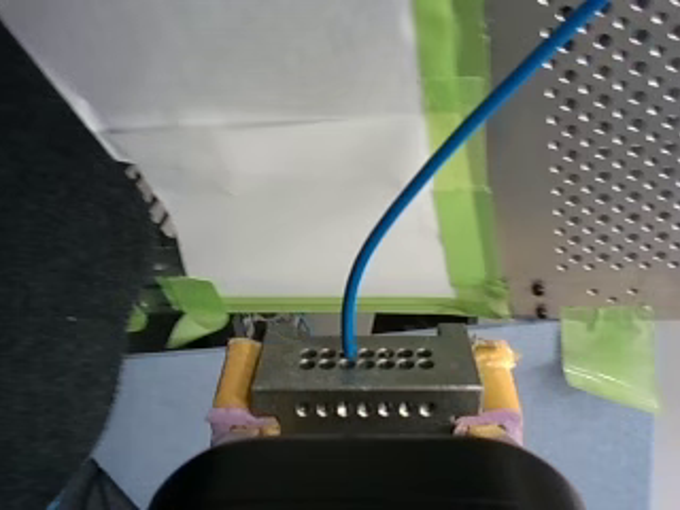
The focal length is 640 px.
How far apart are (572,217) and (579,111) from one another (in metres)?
0.092

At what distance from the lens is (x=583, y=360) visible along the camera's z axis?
557 mm

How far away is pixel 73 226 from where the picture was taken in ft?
1.743

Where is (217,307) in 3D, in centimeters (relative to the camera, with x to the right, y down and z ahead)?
(-12.6, 5.4, 66.3)

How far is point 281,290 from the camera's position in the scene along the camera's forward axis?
2.028 feet

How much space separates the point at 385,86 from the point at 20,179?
0.288 m

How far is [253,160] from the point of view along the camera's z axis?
0.514 meters

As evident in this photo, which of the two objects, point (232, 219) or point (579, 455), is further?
point (579, 455)

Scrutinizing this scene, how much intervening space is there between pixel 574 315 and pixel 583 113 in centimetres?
20.1

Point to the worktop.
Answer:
(672, 160)

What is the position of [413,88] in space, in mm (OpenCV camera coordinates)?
(48, -109, 421)

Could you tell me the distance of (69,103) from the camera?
0.535m

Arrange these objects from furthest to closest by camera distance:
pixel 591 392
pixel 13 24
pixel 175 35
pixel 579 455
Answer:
1. pixel 579 455
2. pixel 591 392
3. pixel 13 24
4. pixel 175 35

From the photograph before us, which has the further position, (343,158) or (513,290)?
(513,290)

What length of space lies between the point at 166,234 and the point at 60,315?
0.156 metres

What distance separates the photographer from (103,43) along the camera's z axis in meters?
0.476

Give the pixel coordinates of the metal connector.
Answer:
(364,385)

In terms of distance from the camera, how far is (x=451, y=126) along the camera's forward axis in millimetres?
434

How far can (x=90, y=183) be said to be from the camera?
55.3 centimetres
